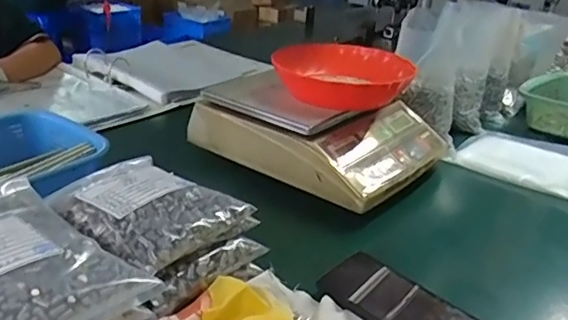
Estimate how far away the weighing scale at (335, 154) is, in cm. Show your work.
Opposite edges: (205, 89), (418, 178)
Physical span ≈ 36.5 cm
Span in pixels = sqrt((418 - 205)^2 + (178 - 89)^2) = 231 px
Focal length ≈ 540 px
Distance from the camera = focal length * physical span / span in pixels = 540 * 36.5 / 231 = 85.3 cm
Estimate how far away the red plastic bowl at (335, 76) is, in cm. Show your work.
Opposite edges: (274, 69), (417, 69)
Physical span ≈ 21.7 cm
Span in pixels = 417 - 274 = 143 px
Distance from the camera = focal length * physical span / span in pixels = 540 * 21.7 / 143 = 81.9 cm
